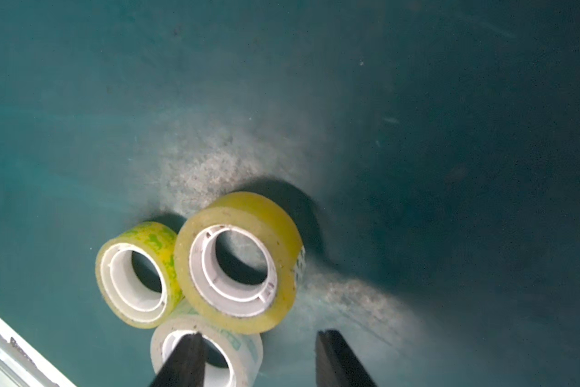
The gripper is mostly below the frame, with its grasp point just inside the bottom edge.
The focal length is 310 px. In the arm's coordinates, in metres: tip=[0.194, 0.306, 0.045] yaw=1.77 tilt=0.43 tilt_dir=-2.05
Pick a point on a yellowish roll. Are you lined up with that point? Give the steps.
Yellowish roll: pixel (242, 307)
Going straight down, the gripper lands at: (270, 323)
Offset right in the picture ≈ -0.012 m
Offset up in the picture ≈ 0.002 m
Picture right, in the arm's axes = (cos(yaw), sin(yaw)) = (cos(1.77), sin(1.77)) = (-0.198, 0.980)
Picture up, in the arm's axes = (-sin(yaw), cos(yaw)) = (-0.980, -0.198)
Move = offset right × picture right + offset up × picture up = -0.012 × (-0.198, 0.980) + 0.002 × (-0.980, -0.198) = (0.000, -0.012) m
Target = tip + move = (0.194, 0.306) + (0.000, -0.012) = (0.194, 0.294) m
Distance to move = √(0.000² + (-0.012)²) = 0.012 m
Lined up (within 0.02 m)? 0.012 < 0.02, so yes
